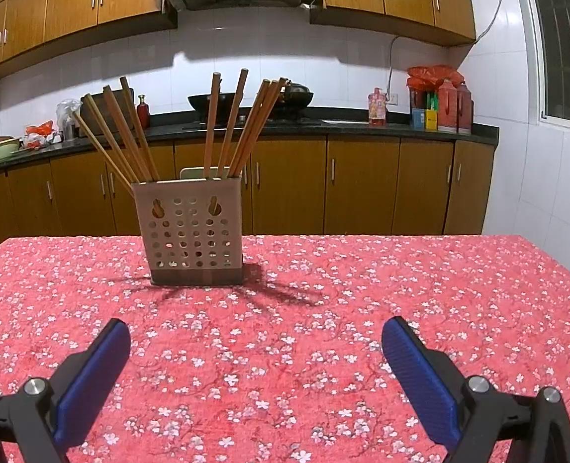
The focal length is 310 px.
How far off is the spot at <181, 46> from the spot at <287, 184>? [feet] Use a full sentence.
The real-world distance between the spot at <287, 184> and the spot at <181, 46> is approximately 4.0 feet.
How far off is the spot at <501, 298> from the spot at <457, 152>? [feet] Use a full sentence.
The real-world distance between the spot at <457, 152> and the spot at <501, 298> is approximately 5.0 feet.
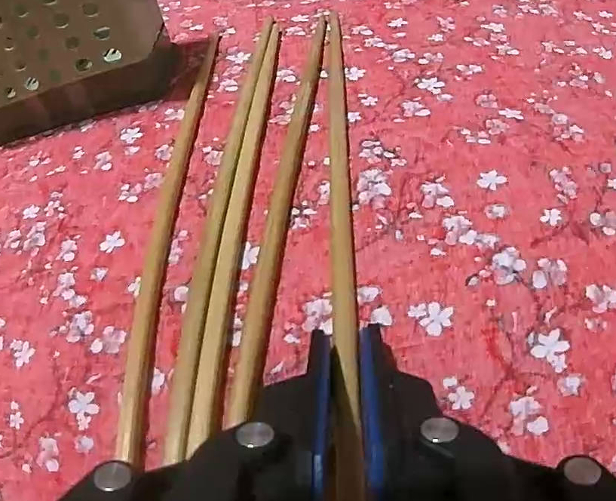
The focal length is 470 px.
How far off is the spot at <6, 69> from the spot at <7, 465>? [feet] Use a full sentence.
The real-world distance between the spot at <7, 465> and the spot at <6, 69> is approximately 0.6 feet.
How far off is the spot at <13, 113> from the spot at <450, 112>? [feet] Use a full sentence.
The real-world distance between the spot at <450, 112> and the spot at <13, 113> is approximately 0.8 feet.
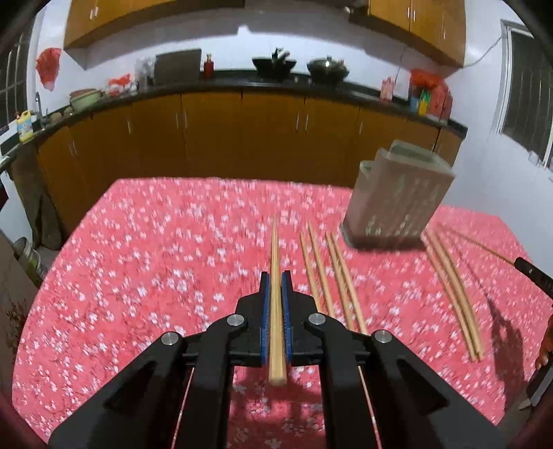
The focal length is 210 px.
How far off is the spot at <244, 66> from the spot at <315, 404>? [feet] Use a full sentence.
The real-world distance between the spot at <315, 404> and the spot at <244, 66> is approximately 6.3 feet.
How far off is the spot at <411, 307> from the spot at <127, 140>? [feet] Use a full sentence.
The real-world distance between the spot at <127, 140> and the spot at <411, 307> is approximately 5.5 feet.
